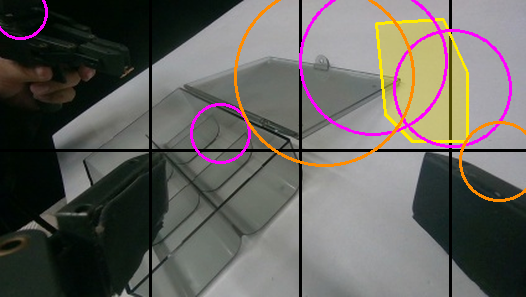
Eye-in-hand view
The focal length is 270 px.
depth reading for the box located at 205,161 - 10 inches
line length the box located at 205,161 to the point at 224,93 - 5 inches
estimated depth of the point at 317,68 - 12 inches
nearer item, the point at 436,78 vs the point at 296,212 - the point at 296,212
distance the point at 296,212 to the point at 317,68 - 7 inches
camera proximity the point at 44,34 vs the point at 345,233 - the point at 345,233
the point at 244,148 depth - 10 inches
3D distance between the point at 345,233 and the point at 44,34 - 14 inches
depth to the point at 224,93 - 14 inches
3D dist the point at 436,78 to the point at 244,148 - 7 inches
